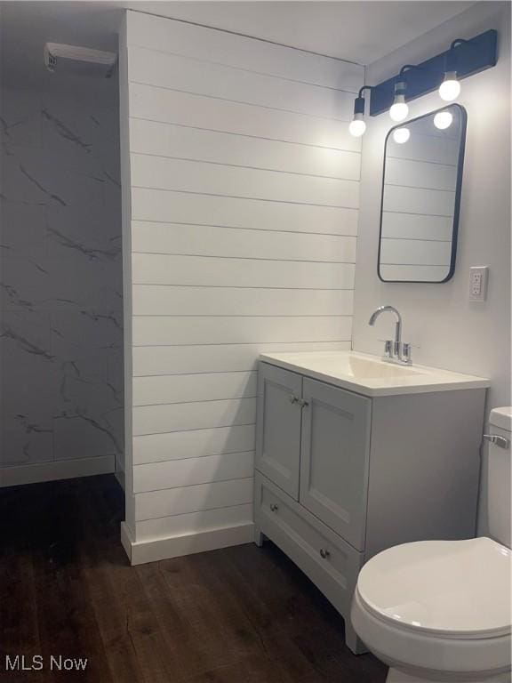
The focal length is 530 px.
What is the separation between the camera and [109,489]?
3.04 m

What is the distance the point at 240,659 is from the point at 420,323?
1.43 m

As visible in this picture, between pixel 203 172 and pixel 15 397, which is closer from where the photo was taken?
pixel 203 172

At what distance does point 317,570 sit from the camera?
2008 mm

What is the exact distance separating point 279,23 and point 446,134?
0.81 metres

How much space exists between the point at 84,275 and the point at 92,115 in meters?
0.92

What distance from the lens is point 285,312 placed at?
251cm

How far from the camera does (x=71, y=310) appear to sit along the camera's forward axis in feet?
10.2

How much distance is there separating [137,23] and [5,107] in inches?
47.3

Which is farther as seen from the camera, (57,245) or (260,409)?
(57,245)

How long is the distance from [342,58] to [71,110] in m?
1.54

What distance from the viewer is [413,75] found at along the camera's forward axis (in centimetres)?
216

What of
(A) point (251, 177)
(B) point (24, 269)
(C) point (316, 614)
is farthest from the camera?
(B) point (24, 269)

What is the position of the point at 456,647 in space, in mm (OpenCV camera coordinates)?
(455, 695, 1199)

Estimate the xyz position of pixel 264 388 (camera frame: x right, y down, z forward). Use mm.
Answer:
(38, 212, 2404)

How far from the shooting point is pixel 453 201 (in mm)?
2021

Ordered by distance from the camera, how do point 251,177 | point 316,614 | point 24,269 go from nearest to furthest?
point 316,614, point 251,177, point 24,269

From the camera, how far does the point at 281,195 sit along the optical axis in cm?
243

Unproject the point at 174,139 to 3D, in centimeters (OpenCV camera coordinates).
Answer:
(-34, -84, 220)

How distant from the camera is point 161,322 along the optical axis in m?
2.26

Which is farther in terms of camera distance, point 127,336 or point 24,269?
point 24,269

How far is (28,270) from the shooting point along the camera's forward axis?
2984 millimetres

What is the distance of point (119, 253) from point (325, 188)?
1346mm
